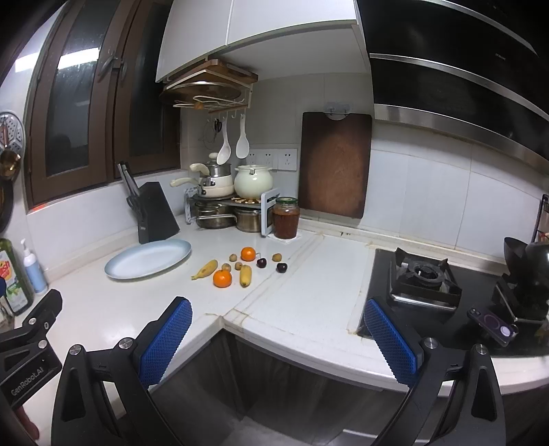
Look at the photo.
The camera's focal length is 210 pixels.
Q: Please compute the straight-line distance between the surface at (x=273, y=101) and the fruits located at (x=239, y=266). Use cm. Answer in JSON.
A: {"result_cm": 69.5}
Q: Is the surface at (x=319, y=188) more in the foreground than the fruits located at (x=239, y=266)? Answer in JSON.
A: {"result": false}
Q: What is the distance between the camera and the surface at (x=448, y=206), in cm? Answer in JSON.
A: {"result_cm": 58.2}
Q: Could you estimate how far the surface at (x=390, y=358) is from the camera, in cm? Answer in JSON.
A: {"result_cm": 7.3}
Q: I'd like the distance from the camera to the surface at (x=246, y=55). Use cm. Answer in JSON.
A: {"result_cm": 50.0}
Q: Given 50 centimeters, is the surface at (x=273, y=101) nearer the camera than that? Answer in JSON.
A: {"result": false}
